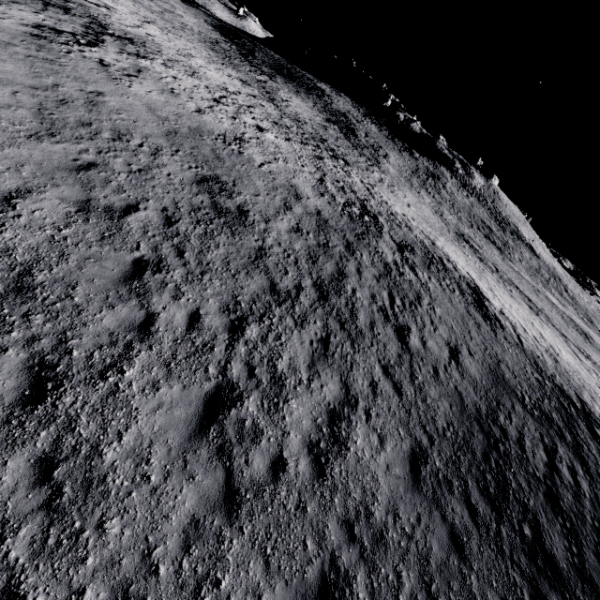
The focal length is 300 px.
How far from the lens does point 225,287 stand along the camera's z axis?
355 inches

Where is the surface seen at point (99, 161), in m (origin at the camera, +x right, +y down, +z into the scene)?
(-6.36, -4.39, 9.53)

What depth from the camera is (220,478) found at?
592 centimetres

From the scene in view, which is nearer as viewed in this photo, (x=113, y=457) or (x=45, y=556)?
(x=45, y=556)

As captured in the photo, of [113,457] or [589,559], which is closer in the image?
[113,457]

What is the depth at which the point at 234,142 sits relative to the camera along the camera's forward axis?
16016mm

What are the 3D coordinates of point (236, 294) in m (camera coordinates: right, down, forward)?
(-1.91, -0.16, 9.05)

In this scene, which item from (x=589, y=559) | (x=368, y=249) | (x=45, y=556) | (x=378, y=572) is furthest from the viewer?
(x=368, y=249)

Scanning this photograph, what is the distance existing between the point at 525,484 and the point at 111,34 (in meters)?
28.3

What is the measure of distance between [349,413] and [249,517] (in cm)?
366

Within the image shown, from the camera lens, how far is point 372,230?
60.6 ft

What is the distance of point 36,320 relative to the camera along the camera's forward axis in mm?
5984

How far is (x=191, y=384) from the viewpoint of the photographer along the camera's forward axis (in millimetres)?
6762

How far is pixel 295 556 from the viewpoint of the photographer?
5.72 meters

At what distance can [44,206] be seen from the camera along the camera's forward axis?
7.57 meters

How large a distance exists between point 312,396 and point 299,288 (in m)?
4.07

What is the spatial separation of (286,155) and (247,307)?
14191 mm

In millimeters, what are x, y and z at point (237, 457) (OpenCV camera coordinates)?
(-1312, 3304, 6312)

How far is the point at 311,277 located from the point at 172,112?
10694 millimetres

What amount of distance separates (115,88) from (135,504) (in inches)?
611

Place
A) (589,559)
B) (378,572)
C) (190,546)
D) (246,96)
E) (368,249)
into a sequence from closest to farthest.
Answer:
(190,546)
(378,572)
(589,559)
(368,249)
(246,96)

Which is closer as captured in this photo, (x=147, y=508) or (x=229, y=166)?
(x=147, y=508)

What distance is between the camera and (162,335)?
23.4 ft
